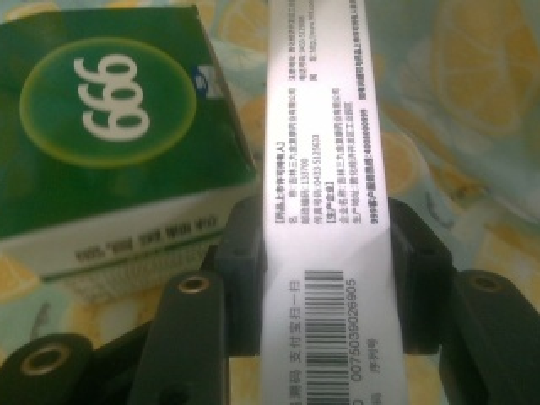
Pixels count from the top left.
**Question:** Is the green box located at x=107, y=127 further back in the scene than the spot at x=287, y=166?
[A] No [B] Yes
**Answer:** B

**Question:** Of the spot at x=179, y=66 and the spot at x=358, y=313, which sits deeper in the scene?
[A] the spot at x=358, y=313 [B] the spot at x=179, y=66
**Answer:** B

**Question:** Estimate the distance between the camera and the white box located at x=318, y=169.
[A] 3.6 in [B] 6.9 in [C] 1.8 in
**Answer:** A

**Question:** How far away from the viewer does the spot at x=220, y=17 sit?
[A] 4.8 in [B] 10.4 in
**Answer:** B

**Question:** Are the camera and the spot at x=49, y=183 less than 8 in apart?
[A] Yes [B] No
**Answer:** A

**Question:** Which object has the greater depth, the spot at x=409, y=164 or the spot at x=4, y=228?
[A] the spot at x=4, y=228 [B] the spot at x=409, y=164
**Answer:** B

